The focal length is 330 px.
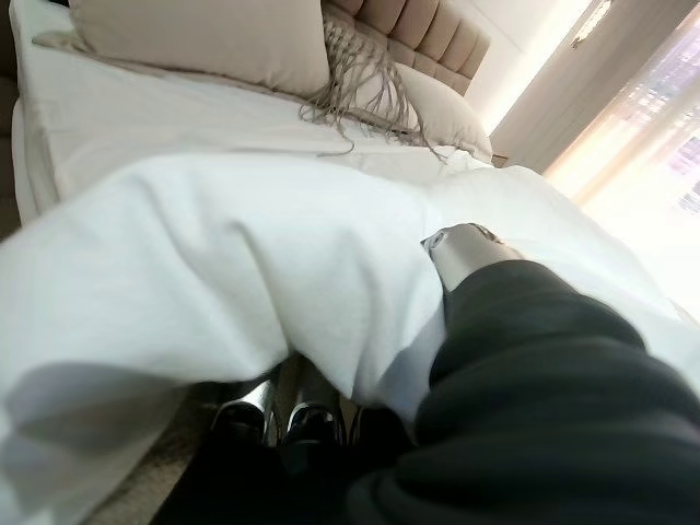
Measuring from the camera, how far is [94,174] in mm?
421

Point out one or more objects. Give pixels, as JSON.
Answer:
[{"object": "tufted headboard", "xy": [427, 34]}]

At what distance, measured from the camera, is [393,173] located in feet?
2.719

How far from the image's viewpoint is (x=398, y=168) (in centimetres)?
85.4
